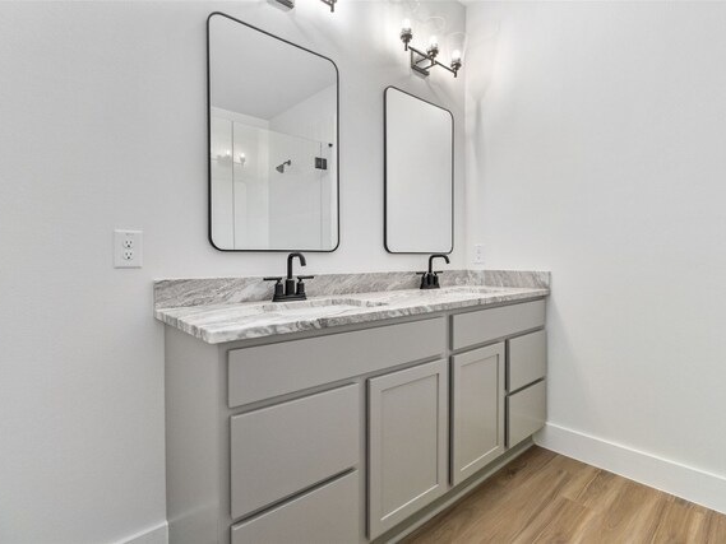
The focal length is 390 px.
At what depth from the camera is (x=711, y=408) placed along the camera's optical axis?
1617 mm

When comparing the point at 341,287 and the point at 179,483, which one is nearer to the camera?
the point at 179,483

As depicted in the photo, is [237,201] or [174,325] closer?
[174,325]

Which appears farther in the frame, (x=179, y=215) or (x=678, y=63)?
(x=678, y=63)

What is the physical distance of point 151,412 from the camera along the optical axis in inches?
52.3

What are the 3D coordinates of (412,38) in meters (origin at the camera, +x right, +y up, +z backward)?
(0.27, 1.27, -2.14)

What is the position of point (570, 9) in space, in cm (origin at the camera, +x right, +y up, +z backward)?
(108, 136, -202)

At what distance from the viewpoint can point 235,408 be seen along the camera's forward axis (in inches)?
38.3

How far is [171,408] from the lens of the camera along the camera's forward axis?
129cm

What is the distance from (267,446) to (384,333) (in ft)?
1.59

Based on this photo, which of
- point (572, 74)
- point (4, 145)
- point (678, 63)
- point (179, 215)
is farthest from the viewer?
point (572, 74)

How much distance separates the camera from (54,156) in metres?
1.15

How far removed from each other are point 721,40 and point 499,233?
121 cm

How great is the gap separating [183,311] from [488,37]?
231 centimetres

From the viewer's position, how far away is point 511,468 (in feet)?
6.28

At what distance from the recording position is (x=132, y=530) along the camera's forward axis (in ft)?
4.26

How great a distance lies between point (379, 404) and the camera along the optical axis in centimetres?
126

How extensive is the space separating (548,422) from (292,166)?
73.5 inches

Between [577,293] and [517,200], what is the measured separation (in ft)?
1.99

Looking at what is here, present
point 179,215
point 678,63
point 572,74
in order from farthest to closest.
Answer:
point 572,74 → point 678,63 → point 179,215

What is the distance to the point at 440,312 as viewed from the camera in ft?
4.87

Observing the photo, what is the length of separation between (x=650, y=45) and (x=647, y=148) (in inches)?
18.2

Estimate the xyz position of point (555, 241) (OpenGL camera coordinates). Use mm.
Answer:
(1021, 162, -2075)
